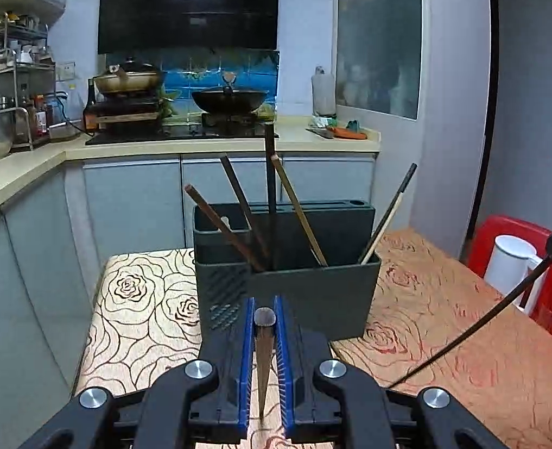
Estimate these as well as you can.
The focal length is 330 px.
Check: the dark grey utensil holder @ (315, 298) nearer than 0.6 meters to camera?

yes

Please give distance of the table @ (505, 352) from the dark grey utensil holder @ (315, 298).

around 0.299 meters

Which lies at a shorter distance from the camera: the table @ (505, 352) or the white kettle @ (513, 262)?

the table

So which is further, the wok @ (229, 102) or pixel (203, 269)?

the wok @ (229, 102)

depth check: pixel (127, 83) vs pixel (196, 60), which is farther

pixel (196, 60)

